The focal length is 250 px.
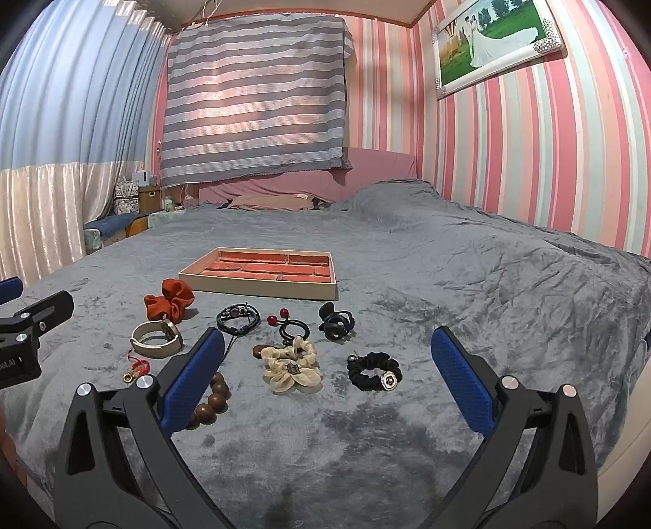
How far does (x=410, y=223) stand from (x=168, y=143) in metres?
2.221

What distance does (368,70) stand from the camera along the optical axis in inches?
75.53

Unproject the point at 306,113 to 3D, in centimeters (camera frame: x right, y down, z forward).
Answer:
(-16.2, -125.0, 190.3)

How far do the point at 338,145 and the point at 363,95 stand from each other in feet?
2.211

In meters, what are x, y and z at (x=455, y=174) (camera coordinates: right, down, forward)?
(0.937, -0.610, 1.571)

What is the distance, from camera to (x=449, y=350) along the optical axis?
90 millimetres

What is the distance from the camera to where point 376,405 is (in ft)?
0.773

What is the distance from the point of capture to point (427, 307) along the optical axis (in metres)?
0.450

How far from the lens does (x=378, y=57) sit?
1875mm

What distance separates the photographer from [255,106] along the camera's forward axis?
1848mm

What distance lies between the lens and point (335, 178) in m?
2.106

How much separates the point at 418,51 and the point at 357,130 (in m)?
1.154

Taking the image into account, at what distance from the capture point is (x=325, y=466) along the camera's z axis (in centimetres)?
15.9

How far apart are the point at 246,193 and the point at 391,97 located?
5.429ft

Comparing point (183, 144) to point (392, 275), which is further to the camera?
point (183, 144)

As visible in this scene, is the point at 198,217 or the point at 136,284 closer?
the point at 136,284

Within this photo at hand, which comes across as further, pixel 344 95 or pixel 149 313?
pixel 344 95
